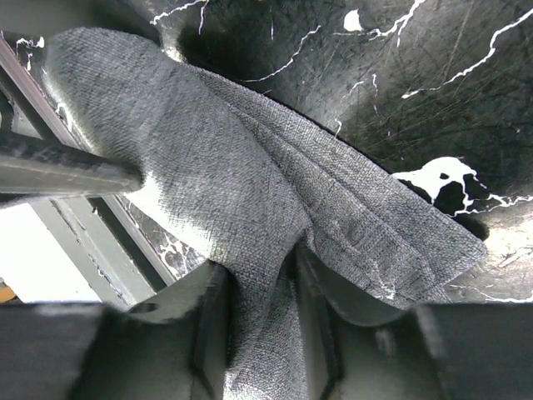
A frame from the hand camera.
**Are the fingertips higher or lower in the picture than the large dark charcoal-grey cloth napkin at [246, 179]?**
The fingertips are lower in the picture.

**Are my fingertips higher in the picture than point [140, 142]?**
No.

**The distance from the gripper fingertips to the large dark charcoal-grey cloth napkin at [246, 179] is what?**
That's about 4.5 centimetres.

